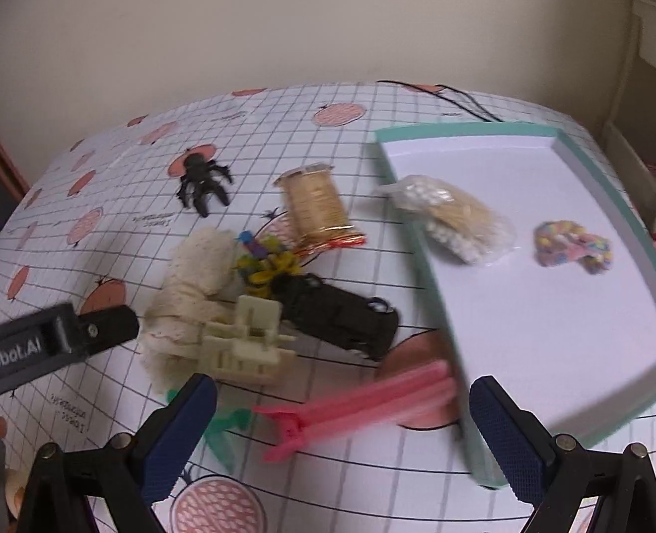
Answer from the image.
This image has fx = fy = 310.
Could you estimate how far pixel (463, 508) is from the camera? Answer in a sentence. The camera depth at pixel (463, 508) is 11.4cm.
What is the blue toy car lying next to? The toy car is black, not blue, and it lies next to a cream plastic piece.
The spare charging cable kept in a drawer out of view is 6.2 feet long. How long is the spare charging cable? 6.2 feet
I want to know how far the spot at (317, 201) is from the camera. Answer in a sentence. Seen from the camera, the spot at (317, 201) lies at a depth of 22.6cm.
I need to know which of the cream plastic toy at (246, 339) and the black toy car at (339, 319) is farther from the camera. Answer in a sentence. Checking the cream plastic toy at (246, 339) against the black toy car at (339, 319), the farther from the camera turns out to be the black toy car.
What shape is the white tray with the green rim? The tray is rectangular with rounded corners.
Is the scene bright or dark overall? Bright
